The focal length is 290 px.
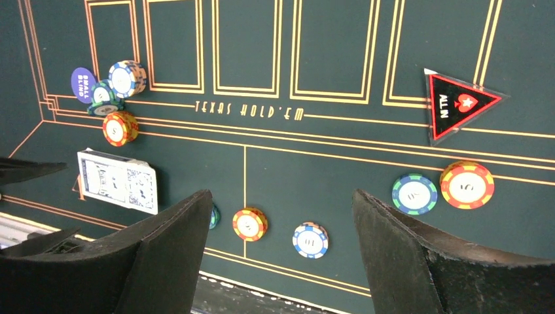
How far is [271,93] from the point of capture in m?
0.301

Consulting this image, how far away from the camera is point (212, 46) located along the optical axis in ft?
1.016

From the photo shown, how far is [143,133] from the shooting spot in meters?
0.372

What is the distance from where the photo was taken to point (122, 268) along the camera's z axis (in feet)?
0.223

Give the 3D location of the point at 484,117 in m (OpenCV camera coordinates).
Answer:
(0.174, -0.037, 0.243)

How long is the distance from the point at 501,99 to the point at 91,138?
0.489 metres

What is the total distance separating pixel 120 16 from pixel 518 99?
42.4cm

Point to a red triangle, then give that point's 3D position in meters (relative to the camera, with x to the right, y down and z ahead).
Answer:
[458, 105], at (0.150, -0.047, 0.241)

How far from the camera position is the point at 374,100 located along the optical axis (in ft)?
0.883

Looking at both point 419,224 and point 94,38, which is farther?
point 94,38

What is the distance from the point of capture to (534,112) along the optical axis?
0.230 m

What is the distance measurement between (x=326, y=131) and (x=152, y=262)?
23.2 cm

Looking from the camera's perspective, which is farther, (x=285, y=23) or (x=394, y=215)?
(x=285, y=23)

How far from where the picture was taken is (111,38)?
0.352 metres

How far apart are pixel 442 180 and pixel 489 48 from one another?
11.4 centimetres

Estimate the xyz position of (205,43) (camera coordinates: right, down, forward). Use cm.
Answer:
(-8.5, -12.9, 31.1)

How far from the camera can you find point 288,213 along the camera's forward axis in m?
0.330

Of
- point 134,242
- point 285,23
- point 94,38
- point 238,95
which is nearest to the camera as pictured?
point 134,242
